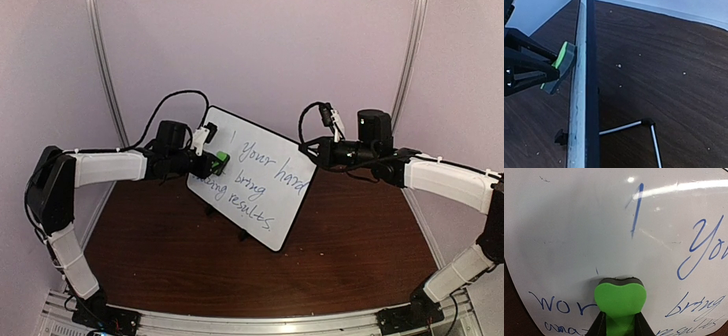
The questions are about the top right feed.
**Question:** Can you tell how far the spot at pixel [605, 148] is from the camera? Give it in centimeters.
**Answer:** Approximately 42.3cm.

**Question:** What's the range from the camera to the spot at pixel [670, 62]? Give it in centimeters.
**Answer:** The spot at pixel [670, 62] sits about 49.2cm away.

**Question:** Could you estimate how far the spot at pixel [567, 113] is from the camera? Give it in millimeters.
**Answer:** It's roughly 498mm from the lens.

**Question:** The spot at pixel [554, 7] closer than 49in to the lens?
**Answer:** yep

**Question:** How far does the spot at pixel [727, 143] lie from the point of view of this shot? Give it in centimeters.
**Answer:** Close to 35.4cm.

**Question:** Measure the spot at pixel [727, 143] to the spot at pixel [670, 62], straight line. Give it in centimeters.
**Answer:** Looks like 19.7cm.

